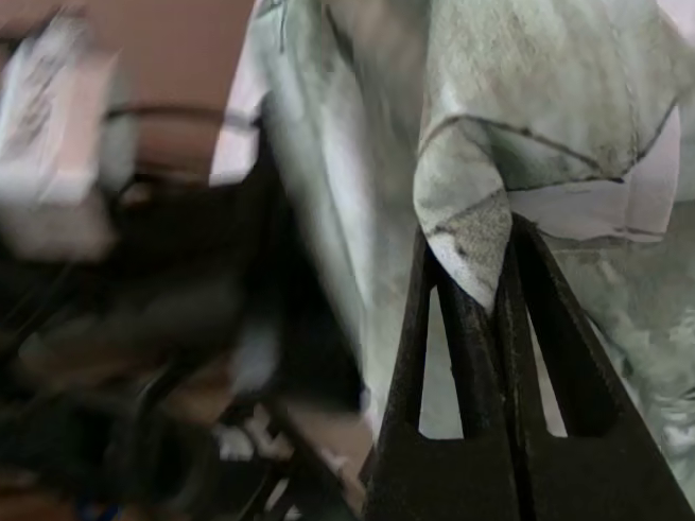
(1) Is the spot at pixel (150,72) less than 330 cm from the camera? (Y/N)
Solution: Y
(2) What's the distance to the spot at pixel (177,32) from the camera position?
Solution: 153 cm
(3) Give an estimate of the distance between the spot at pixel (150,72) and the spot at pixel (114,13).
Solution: 14 cm
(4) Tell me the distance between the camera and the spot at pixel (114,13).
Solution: 145 cm
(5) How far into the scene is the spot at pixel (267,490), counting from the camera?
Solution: 67 cm
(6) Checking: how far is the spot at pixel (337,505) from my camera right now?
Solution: 66 cm
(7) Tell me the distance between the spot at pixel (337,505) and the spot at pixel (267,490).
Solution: 7 cm
